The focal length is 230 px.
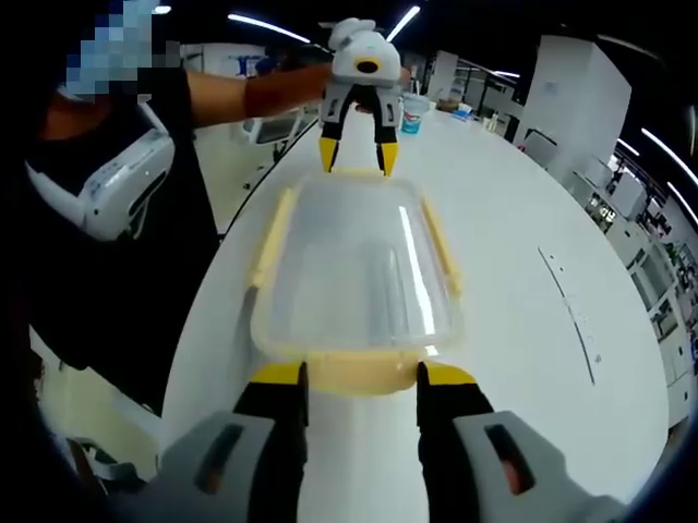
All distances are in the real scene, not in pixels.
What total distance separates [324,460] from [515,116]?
13.162 ft

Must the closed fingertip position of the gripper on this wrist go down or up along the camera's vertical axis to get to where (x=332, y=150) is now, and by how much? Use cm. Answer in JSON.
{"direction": "up", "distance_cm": 18.4}

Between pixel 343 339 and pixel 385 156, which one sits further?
pixel 385 156

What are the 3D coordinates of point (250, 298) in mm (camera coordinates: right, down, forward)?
(-126, 38, 240)

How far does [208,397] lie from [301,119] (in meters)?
1.695

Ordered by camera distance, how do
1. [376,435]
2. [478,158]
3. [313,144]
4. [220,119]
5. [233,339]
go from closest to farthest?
1. [376,435]
2. [233,339]
3. [220,119]
4. [313,144]
5. [478,158]

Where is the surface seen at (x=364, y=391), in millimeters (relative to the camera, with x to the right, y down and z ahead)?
(2, 69, 112)

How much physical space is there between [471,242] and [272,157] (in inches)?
97.88

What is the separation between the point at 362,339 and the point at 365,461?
116 millimetres

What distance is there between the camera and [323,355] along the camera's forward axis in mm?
116

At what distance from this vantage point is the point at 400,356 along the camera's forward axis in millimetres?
117

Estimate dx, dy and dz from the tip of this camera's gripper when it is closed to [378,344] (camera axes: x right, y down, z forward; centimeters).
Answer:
(0.5, 1.8, 7.5)

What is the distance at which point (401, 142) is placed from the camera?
654 millimetres

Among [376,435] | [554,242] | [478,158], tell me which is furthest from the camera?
[478,158]

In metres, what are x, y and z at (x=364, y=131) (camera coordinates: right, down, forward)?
(0.014, -0.464, 0.703)

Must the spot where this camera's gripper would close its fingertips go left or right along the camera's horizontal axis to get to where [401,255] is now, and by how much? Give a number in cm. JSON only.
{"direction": "right", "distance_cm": 3.6}

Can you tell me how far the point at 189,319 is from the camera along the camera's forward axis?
20.8 centimetres

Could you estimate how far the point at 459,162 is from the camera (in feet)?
1.959

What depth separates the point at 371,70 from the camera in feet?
0.622

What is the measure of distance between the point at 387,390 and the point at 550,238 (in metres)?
0.529

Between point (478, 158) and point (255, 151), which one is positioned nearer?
point (478, 158)

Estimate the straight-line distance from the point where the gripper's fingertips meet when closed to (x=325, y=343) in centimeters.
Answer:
8.2

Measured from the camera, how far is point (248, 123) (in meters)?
1.328

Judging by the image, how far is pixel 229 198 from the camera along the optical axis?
1.671 meters

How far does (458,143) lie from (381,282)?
817 millimetres

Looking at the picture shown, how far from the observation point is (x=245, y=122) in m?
1.358

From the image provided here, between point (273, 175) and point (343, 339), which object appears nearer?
point (343, 339)
